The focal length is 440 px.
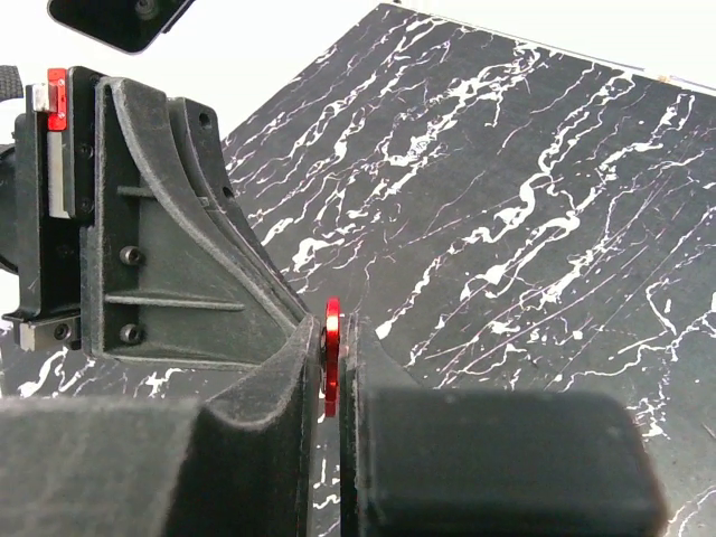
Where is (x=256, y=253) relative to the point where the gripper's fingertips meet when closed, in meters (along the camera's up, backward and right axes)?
(0.024, -0.019, -0.031)

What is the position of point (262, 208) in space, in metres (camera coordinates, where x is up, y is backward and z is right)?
(0.074, -0.506, -0.111)

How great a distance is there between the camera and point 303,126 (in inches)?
21.90

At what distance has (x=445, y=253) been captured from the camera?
39.5cm

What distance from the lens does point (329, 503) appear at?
32.2 centimetres

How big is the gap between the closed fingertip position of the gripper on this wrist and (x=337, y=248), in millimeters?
293

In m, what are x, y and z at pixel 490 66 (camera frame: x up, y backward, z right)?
(0.235, -0.498, 0.150)

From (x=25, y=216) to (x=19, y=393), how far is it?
0.47 m

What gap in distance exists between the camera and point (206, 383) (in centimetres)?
41.4

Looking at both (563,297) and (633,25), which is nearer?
(563,297)

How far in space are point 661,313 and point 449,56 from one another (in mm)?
381

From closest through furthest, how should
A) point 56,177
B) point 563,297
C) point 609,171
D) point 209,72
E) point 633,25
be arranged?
point 56,177 → point 563,297 → point 609,171 → point 633,25 → point 209,72

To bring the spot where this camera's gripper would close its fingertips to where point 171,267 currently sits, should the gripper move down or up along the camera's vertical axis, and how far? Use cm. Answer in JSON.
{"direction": "up", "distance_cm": 1.8}

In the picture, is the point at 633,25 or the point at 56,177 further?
the point at 633,25

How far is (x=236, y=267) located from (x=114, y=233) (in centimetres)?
4.5

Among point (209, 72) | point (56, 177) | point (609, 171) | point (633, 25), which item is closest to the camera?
point (56, 177)

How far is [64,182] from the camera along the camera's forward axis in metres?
0.14

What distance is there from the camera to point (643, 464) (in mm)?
31

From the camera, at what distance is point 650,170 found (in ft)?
1.21

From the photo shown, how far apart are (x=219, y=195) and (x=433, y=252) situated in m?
0.26

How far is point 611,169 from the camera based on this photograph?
1.251ft

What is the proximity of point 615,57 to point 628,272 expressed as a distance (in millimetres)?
250

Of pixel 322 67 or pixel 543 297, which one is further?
pixel 322 67

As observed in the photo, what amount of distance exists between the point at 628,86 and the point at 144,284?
18.23 inches

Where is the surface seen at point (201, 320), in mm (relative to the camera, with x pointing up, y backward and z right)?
(-18, -162, -58)

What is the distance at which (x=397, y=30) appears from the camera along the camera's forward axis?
595mm

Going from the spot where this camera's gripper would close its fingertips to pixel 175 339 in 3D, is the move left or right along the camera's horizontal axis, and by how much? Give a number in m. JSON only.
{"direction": "left", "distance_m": 0.062}
